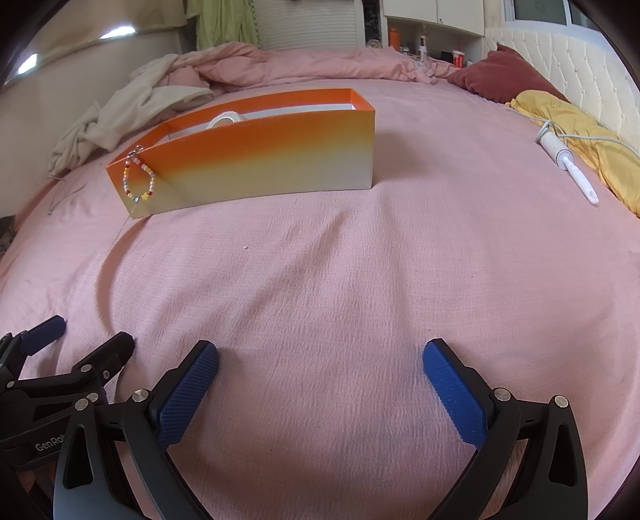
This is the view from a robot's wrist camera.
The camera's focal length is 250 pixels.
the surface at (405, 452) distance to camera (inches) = 2.7
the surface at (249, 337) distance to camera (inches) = 4.2
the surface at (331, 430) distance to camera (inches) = 3.1
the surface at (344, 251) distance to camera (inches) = 5.4
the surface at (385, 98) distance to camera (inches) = 16.1
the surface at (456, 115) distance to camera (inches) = 12.9
